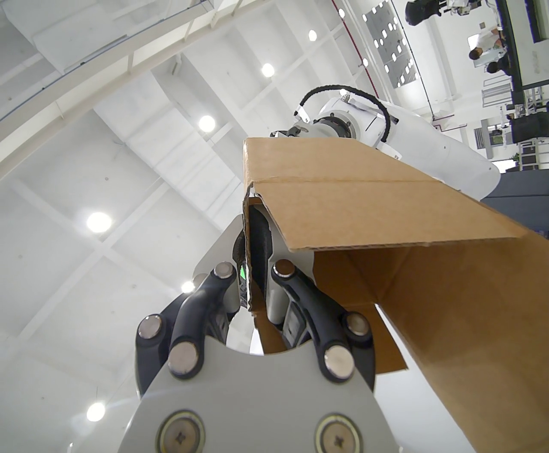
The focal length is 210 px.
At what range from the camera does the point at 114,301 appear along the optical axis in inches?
125.28

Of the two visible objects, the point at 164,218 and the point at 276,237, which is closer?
the point at 276,237

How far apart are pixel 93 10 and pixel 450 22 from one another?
29.053 ft

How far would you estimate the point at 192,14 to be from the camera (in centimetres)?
327.5

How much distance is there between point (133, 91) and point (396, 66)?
8096mm

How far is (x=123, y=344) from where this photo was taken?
3.264 m

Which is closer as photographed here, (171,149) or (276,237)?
(276,237)

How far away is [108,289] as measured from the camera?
3.137 m

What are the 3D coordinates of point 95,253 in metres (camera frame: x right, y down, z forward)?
(-2.548, 0.491, 3.033)

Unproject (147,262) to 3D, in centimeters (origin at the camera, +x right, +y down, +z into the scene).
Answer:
(-193.7, 68.6, 336.5)

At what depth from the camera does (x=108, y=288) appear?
3137 millimetres

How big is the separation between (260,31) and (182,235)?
5232 mm

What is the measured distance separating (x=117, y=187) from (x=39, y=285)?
68.74 inches

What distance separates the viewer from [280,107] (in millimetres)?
5026

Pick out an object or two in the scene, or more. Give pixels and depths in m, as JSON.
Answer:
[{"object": "carton", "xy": [363, 207], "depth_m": 0.098}]

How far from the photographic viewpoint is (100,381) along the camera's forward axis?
3.129m

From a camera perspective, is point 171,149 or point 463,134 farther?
point 463,134

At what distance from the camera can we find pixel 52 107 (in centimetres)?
248.9
